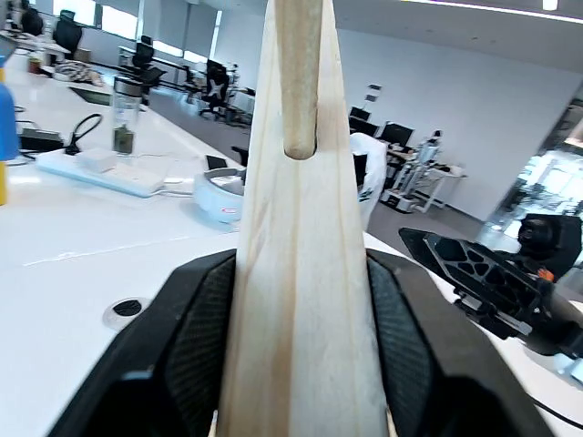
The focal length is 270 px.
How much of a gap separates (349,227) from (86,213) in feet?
1.788

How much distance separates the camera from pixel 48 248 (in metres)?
0.376

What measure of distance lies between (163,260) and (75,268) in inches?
4.19

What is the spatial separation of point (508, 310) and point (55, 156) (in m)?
0.771

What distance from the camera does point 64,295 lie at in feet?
1.049

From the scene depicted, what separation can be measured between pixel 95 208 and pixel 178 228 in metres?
0.144

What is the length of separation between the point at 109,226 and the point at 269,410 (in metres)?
0.507

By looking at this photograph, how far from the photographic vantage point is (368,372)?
69 mm

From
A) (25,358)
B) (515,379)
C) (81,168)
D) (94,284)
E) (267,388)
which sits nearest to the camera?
(515,379)

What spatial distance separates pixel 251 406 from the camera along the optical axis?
0.216ft

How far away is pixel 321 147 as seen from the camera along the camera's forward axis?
100 mm

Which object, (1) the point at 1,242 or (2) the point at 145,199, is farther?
(2) the point at 145,199

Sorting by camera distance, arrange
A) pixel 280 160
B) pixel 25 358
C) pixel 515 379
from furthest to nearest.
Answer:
pixel 25 358, pixel 280 160, pixel 515 379

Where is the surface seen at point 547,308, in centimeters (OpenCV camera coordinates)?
(16.8, 4.7, 18.5)

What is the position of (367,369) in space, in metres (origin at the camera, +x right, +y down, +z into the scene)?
(0.017, 0.033, 0.069)

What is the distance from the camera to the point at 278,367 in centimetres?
6.9

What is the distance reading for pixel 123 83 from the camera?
26.61 inches

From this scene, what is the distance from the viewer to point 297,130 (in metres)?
0.091

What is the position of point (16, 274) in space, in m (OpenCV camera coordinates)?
(-0.332, 0.042, 0.324)

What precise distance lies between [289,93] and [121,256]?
0.420 metres

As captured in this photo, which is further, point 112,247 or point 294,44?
point 112,247

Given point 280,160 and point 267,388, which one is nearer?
point 267,388

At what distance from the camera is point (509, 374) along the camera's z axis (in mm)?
47
